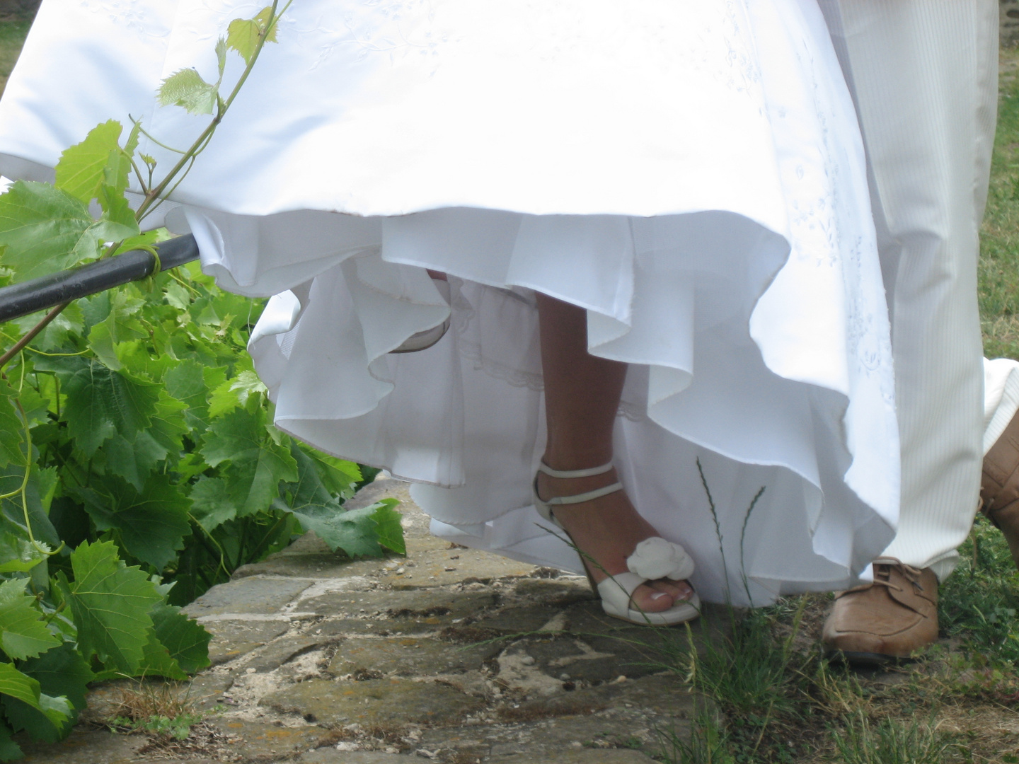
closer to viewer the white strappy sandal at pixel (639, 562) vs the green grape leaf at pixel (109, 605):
the green grape leaf
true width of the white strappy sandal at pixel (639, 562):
0.08 meters
